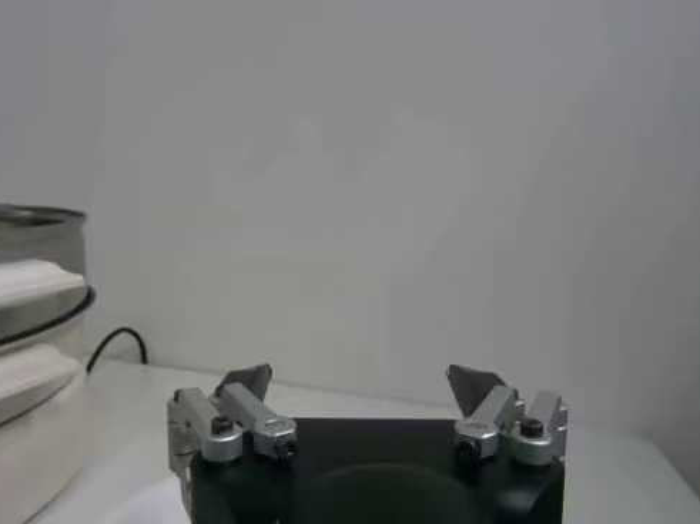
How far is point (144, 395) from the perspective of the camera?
0.538 m

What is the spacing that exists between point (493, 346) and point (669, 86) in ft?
1.005

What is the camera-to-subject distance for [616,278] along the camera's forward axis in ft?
1.585

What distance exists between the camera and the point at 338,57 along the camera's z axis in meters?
0.509

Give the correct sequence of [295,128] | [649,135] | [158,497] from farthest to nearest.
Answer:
[295,128]
[649,135]
[158,497]

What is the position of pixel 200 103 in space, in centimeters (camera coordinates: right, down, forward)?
(-18.0, -19.0, 55.4)

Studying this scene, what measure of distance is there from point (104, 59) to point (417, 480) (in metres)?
0.633

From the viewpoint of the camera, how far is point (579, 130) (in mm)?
467

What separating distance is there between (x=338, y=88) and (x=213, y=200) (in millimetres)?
201

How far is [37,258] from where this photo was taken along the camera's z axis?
31.2 cm

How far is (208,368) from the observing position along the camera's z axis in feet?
1.996

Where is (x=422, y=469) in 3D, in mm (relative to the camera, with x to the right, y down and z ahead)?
(22, 62, 140)

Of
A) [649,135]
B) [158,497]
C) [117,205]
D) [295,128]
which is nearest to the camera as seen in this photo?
[158,497]

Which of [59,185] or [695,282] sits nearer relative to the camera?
[695,282]

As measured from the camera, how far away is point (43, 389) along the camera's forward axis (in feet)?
1.094

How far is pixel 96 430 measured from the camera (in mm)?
461

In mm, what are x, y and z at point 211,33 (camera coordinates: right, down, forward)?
(-162, -267, 539)

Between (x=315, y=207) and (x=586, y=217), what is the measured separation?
0.944ft

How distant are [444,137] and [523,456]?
0.402 metres

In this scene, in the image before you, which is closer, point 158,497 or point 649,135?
point 158,497

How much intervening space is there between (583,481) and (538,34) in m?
0.424

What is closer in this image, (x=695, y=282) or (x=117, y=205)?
(x=695, y=282)

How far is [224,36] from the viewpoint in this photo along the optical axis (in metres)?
0.536
